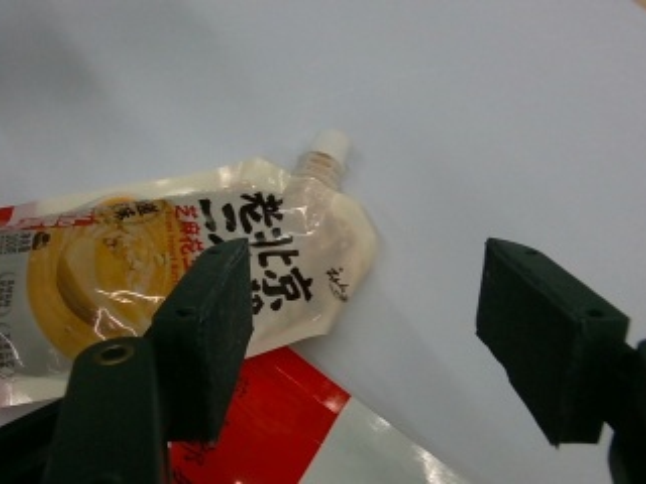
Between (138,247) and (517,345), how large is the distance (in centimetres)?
12.8

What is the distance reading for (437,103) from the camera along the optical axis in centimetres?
24.0

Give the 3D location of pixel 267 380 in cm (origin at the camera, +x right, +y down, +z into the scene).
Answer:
(-1.9, 4.7, 14.9)

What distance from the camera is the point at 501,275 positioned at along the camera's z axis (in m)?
0.089

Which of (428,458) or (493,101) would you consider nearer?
(428,458)

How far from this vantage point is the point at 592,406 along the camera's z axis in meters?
0.070

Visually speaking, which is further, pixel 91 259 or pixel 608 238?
pixel 608 238

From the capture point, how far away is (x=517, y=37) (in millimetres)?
276

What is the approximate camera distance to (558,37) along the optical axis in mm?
281

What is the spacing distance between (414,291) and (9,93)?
214 millimetres

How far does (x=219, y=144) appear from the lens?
8.29 inches

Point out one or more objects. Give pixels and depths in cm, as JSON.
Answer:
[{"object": "spouted pouch", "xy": [152, 273], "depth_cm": 15.2}]

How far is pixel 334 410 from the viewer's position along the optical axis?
152mm

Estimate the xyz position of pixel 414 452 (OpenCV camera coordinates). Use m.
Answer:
(0.032, 0.073, 0.151)

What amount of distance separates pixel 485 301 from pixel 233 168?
0.457 feet

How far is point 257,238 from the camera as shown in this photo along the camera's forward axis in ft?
0.584

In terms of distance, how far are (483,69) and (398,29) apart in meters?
0.057

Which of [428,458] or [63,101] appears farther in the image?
[63,101]
